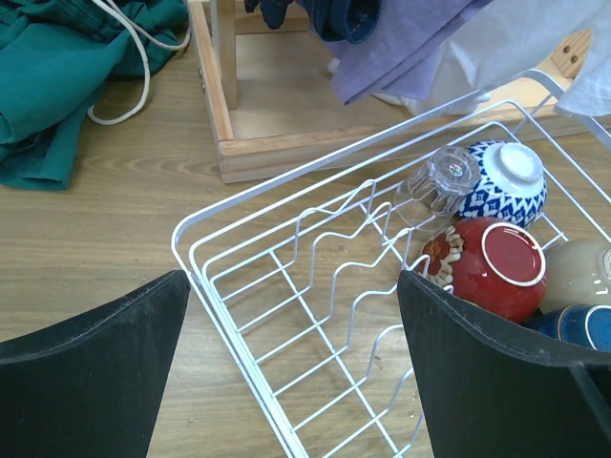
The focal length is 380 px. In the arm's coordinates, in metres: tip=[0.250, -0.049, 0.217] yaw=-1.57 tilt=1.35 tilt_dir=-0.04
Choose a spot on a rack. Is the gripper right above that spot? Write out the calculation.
Rack: pixel (298, 300)
Spot straight below the gripper: (263, 357)
Gap right in the image ≈ 0.030 m
Gap up in the image ≈ 0.054 m
Image right, in the arm's axes = (cos(yaw), sin(yaw)) = (cos(-1.57), sin(-1.57)) = (0.001, -1.000)
Image up, in the arm's axes = (-sin(yaw), cos(yaw)) = (1.000, 0.001)
Move = gap right · image right + gap up · image up = 0.030 · (0.001, -1.000) + 0.054 · (1.000, 0.001) = (0.054, -0.030) m
New position = tip + move = (0.250, -0.049) + (0.054, -0.030) = (0.304, -0.079) m
Distance to move = √(0.054² + (-0.030)²) = 0.062 m
Lined up (within 0.02 m)? 0.062 ≥ 0.02, so no
